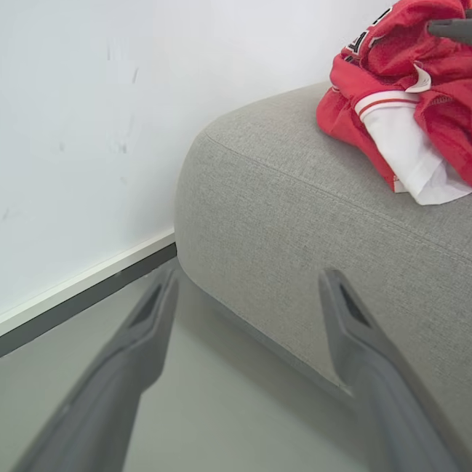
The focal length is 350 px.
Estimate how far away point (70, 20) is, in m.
0.376
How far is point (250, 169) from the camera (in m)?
0.386
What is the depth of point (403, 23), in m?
0.317
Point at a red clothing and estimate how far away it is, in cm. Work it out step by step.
Location: (457, 114)
Opposite edges: (373, 22), (468, 194)
Span in the image = √((468 − 373)² + (194 − 22)²) = 196 px
Physical span ≈ 18.7 cm
Depth = focal length × physical span / span in the image = 350 × 18.7 / 196 = 33.4 cm
